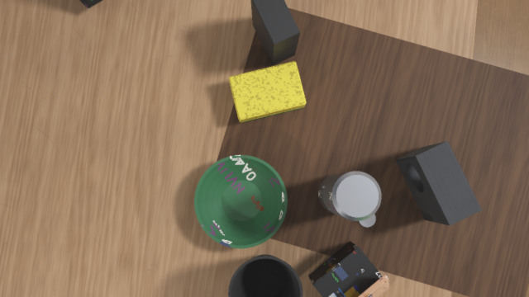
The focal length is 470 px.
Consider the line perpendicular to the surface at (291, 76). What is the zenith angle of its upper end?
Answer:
roughly 0°
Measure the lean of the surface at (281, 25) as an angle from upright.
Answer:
roughly 90°
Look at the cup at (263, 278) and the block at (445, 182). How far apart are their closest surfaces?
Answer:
roughly 18.3 cm
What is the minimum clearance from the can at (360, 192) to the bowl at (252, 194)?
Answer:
roughly 4.3 cm
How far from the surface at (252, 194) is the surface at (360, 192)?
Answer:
roughly 17.7 cm
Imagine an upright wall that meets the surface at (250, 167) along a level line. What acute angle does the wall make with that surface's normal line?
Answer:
roughly 45°
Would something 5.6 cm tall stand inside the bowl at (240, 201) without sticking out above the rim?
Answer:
no
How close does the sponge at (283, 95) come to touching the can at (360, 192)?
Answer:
roughly 9.8 cm
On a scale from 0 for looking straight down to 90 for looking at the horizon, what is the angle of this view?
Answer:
roughly 4°
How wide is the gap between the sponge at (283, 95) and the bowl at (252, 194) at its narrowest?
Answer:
roughly 4.5 cm
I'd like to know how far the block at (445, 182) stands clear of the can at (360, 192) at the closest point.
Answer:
roughly 6.4 cm
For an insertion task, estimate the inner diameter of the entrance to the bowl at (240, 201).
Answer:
roughly 11.1 cm
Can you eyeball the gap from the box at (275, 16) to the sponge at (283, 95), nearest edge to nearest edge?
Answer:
roughly 0.8 cm
